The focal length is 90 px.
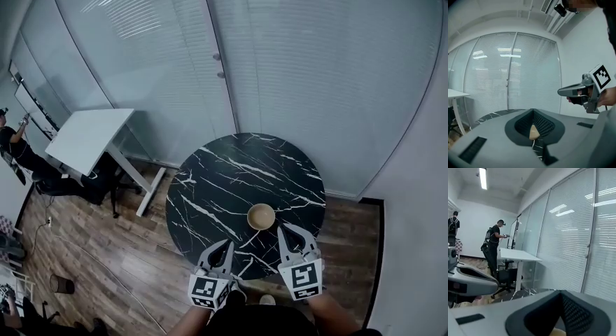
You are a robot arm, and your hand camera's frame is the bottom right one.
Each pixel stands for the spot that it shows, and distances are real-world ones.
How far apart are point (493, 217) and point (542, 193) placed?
3.052 meters

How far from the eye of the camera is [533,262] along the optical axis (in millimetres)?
1829

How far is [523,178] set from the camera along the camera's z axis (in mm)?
2845

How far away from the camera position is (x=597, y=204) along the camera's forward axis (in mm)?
622

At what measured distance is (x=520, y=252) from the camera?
2032mm

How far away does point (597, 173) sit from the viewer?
1.962 feet

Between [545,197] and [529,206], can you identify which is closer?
[545,197]

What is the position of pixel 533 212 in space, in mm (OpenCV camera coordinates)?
(-16, -1089, 2325)

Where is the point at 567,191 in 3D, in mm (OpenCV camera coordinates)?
(493, -959, 1094)

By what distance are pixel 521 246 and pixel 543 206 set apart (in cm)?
138.1

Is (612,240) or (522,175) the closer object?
(612,240)

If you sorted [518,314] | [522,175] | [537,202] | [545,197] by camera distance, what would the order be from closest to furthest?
[518,314], [545,197], [537,202], [522,175]

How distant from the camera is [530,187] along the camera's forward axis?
3.168 metres

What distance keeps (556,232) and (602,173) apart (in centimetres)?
100.3

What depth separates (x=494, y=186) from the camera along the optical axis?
3.624m

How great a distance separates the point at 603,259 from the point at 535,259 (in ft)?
3.275

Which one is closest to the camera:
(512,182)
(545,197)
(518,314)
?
(518,314)

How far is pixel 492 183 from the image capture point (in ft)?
11.149

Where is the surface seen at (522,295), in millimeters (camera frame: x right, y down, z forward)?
(-84, 327, 647)

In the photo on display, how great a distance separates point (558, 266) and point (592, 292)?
1.767ft

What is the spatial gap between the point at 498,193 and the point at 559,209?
166.48 inches

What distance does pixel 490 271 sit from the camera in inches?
62.23
